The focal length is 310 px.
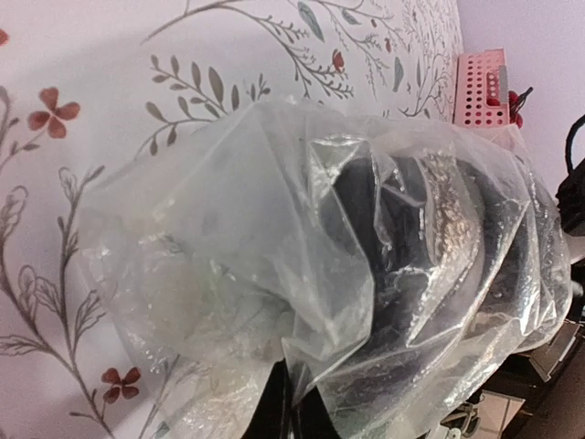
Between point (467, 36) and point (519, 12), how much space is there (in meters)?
0.132

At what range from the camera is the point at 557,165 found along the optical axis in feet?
1.741

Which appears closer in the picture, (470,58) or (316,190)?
(316,190)

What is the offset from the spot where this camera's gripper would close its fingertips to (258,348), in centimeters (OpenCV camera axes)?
(-1.2, -0.3, 1.3)

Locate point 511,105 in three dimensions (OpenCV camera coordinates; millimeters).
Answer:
(361, -178, 398)

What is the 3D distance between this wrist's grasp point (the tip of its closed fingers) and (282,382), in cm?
1.7

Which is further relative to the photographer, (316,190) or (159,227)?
(316,190)

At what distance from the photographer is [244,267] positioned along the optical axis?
0.099 metres

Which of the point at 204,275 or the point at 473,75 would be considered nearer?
the point at 204,275

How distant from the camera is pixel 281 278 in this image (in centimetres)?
10.5

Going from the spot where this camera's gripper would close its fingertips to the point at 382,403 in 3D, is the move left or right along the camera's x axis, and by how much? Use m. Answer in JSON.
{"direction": "right", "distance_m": 0.037}

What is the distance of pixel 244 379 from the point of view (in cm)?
11.0

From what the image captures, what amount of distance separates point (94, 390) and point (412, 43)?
0.306 metres

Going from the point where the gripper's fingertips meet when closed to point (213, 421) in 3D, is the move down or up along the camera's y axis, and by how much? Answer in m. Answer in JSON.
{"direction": "down", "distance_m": 0.030}

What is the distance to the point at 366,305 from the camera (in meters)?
0.106

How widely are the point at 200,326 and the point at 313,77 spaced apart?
0.360 feet

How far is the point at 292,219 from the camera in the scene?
10.8 centimetres

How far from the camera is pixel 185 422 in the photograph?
0.093 m

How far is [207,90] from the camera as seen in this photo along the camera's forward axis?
0.088m

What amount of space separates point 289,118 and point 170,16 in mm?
57

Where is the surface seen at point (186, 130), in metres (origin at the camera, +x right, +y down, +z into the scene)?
(-0.030, -0.024, 0.084)

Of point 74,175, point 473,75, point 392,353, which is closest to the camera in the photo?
point 74,175

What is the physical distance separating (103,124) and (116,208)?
0.070 ft

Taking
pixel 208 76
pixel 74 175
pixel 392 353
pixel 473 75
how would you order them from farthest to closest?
pixel 473 75 > pixel 392 353 > pixel 208 76 > pixel 74 175

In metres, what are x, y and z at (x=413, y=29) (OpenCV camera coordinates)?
(0.113, -0.169, 0.235)

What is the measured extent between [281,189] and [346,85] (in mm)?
80

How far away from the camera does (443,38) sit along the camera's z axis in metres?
0.336
